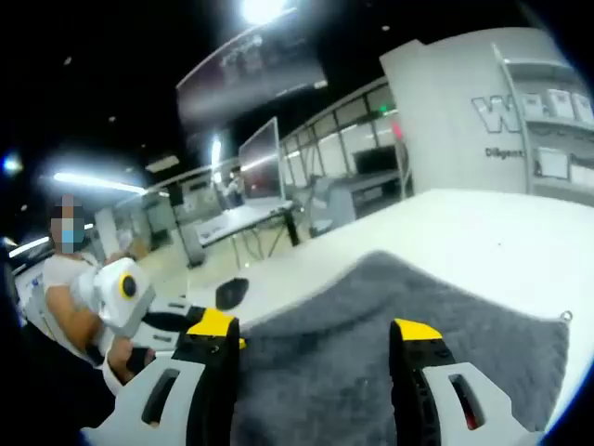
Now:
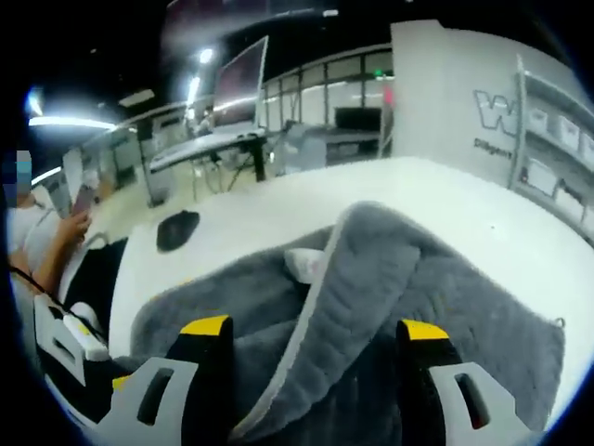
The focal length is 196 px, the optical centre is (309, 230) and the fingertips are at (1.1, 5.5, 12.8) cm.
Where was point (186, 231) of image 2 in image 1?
[239, 294]
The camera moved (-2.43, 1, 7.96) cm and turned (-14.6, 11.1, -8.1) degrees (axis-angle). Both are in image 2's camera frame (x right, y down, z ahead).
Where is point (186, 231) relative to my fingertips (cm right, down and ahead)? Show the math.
Same point in image 1: (239, 294)
Lens distortion: too large to triangulate
Estimated depth ~ 26.5 cm
Right of the camera ~ -19.3 cm
Down from the camera ~ 0.1 cm
Offset = (right, down, depth) - fingertips = (-19.3, 0.1, 26.5) - (1.1, 5.5, 12.8) = (-20.4, -5.4, 13.7) cm
Between the fingers? no
